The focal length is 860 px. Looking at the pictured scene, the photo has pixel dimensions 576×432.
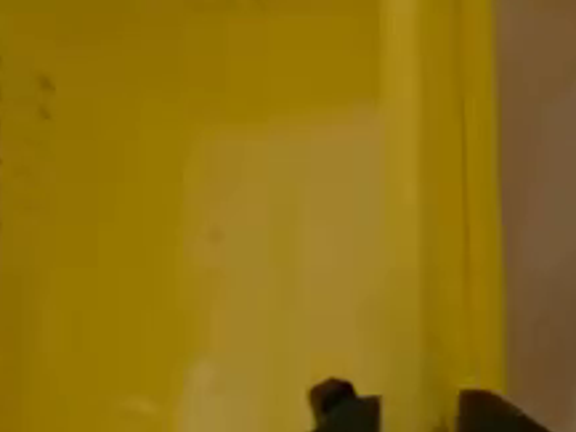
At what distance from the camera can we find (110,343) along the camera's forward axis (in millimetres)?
194

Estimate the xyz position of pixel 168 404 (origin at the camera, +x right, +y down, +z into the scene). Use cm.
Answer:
(-2.5, 4.1, 18.5)

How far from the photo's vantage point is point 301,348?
0.571 ft

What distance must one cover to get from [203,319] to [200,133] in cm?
4.1

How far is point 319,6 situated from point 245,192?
0.04m

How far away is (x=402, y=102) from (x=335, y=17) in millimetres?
83

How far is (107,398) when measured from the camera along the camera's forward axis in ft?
0.63

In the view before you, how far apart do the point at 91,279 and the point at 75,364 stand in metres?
0.02

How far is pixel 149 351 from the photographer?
0.622 feet

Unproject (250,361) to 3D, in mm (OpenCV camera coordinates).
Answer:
(-7, 31, 179)

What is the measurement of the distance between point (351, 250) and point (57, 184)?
0.245 ft

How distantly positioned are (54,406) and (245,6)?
0.10 metres

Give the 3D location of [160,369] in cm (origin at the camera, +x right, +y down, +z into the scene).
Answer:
(-2.7, 3.4, 18.8)

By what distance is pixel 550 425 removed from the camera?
17.4cm

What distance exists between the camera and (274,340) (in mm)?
178

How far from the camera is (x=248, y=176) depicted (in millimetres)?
187

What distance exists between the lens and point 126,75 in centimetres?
20.0

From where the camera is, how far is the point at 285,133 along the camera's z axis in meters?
0.18
